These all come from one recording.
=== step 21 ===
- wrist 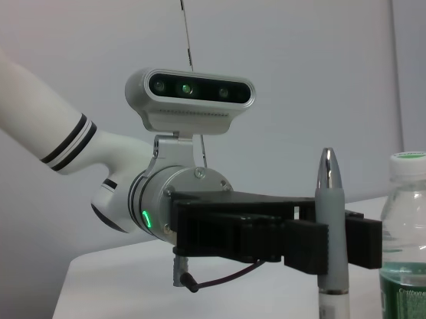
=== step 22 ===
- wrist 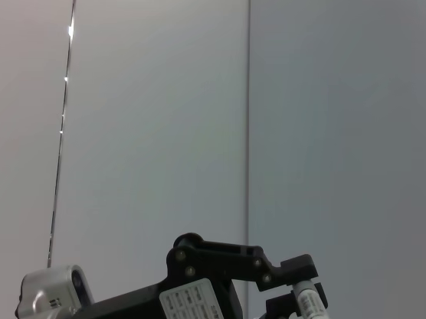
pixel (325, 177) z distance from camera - 28.9in
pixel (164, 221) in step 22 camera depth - 32.4in
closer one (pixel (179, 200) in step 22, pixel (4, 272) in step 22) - pixel (4, 272) in step 22
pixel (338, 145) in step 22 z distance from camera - 28.4in
